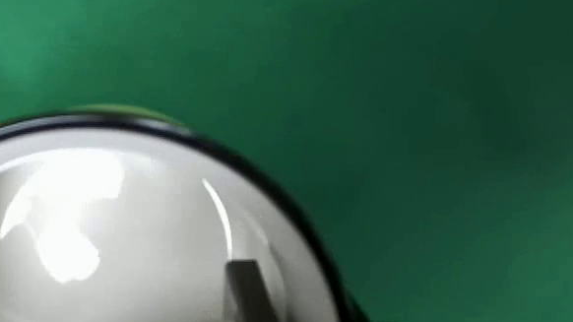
Operator: the surface at (564, 38) further from lens than the surface at (85, 161)
Robot: yes
Operator: how far away is the surface at (473, 28) from the camera in this shot
Report lengths in inches.
Robot: about 8.6 in
Operator: What's the camera's distance to the surface at (70, 300) in inches?
Robot: about 6.9 in
Operator: Range to the surface at (95, 57) in inches?
Robot: about 7.8 in
Operator: Estimate the camera's range to the surface at (28, 57). Report lengths in inches.
Robot: about 7.7 in
